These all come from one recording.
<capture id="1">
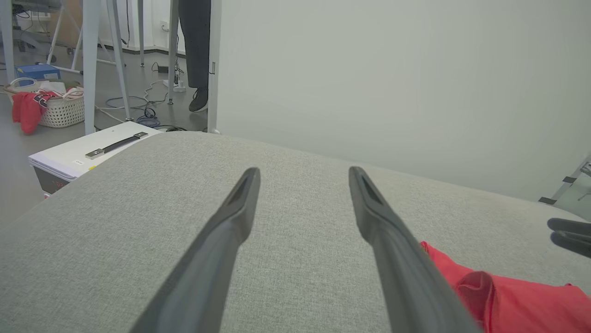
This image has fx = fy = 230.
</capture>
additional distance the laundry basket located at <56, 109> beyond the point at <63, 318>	31.3 in
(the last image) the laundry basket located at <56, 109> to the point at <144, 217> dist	46.3 in
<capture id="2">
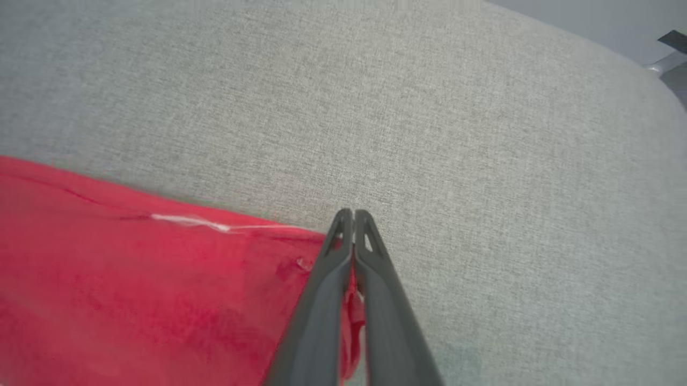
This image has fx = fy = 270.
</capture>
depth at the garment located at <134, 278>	4.7 in
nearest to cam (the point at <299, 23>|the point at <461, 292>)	The point at <461, 292>
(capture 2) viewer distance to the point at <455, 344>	5.3 in
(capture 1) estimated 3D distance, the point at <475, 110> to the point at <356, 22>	16.3 in
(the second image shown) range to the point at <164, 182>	5.3 in
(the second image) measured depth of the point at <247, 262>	4.9 in
